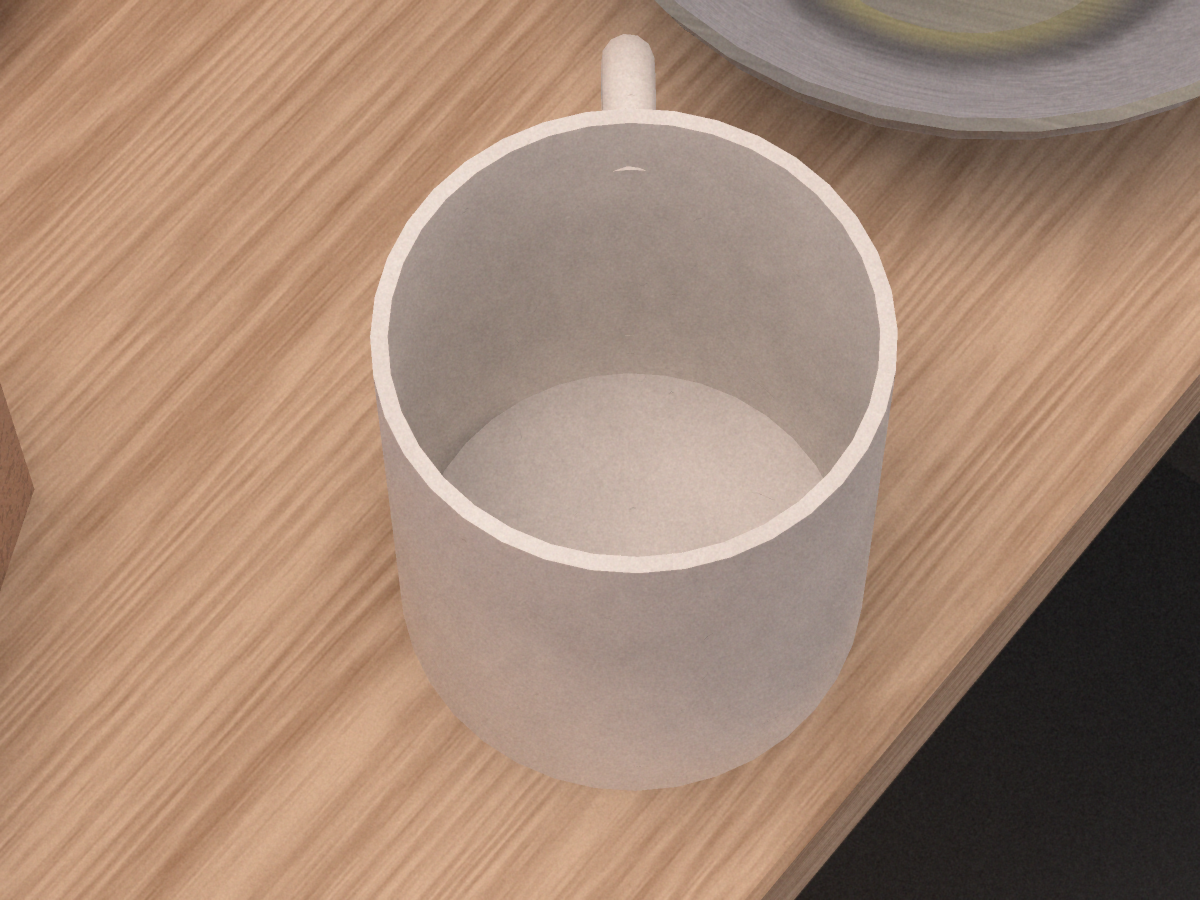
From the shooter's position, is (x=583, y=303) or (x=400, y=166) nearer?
(x=583, y=303)

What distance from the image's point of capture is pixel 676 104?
77.5 cm

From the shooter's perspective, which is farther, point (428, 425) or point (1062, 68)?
point (1062, 68)

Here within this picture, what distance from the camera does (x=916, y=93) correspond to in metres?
0.761

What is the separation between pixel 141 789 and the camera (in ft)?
2.319

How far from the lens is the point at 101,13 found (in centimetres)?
78.5

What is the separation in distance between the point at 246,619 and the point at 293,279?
0.249 feet

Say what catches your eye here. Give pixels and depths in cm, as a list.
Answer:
- mug (634, 419): 73.7 cm

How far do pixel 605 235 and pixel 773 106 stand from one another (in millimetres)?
95

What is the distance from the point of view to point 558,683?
2.182ft

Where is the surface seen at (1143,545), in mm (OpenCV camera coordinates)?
(254, 45, 1736)

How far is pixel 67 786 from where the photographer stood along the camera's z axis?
0.707 meters

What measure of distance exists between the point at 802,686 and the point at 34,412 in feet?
0.547

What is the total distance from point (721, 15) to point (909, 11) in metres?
0.046

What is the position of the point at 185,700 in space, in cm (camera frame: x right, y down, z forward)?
(-8.0, 4.8, 71.5)

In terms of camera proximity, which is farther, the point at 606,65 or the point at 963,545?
the point at 963,545

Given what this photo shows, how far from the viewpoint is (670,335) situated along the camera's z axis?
2.382ft

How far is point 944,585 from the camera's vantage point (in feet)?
2.379
